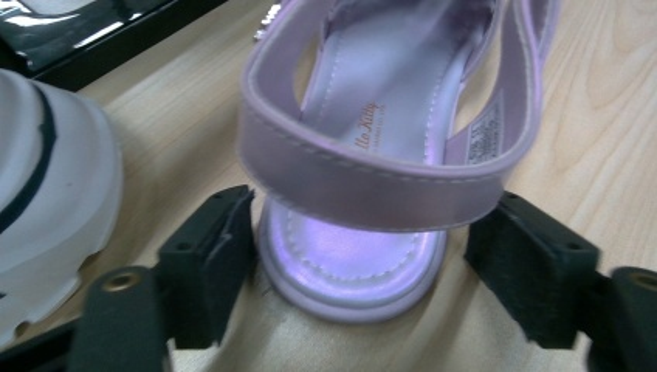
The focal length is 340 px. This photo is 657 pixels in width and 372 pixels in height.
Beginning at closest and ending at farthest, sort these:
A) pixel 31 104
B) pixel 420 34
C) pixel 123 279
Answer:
pixel 123 279 → pixel 31 104 → pixel 420 34

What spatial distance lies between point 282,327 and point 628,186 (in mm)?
126

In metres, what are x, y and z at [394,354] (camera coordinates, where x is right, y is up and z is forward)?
(0.018, -0.046, 0.091)

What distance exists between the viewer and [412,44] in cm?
12.1

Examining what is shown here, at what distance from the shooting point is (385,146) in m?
0.097

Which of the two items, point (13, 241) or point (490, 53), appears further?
point (490, 53)

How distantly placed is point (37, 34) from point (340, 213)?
164 mm

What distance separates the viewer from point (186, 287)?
6.4 centimetres

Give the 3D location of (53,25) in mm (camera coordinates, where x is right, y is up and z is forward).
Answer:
(-119, 69, 144)

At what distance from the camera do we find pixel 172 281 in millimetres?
64

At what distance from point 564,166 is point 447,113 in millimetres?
55

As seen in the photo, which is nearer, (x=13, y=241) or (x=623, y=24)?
(x=13, y=241)

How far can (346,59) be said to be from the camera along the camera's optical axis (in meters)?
0.120

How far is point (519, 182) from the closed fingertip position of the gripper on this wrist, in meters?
0.059

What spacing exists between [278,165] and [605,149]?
0.131 metres

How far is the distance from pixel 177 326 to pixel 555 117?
14.8 cm

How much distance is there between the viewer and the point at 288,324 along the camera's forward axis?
95 mm

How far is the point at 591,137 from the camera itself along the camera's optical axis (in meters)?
0.128

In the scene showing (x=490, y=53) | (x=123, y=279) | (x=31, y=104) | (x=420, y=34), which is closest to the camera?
(x=123, y=279)

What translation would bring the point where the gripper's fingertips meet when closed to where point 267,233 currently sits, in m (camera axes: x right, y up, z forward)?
(-0.027, -0.006, -0.020)

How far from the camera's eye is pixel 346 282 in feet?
0.314

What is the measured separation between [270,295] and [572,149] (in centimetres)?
12.1

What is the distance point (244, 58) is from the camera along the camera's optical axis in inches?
5.97

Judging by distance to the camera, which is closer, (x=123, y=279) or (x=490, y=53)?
(x=123, y=279)

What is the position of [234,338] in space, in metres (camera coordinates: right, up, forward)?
(-0.026, -0.042, 0.093)

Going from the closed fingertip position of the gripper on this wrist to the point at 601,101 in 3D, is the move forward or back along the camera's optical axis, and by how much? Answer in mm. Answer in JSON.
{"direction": "forward", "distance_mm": 24}

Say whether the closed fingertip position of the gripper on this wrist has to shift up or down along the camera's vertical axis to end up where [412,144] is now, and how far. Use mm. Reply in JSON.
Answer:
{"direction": "up", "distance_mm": 19}
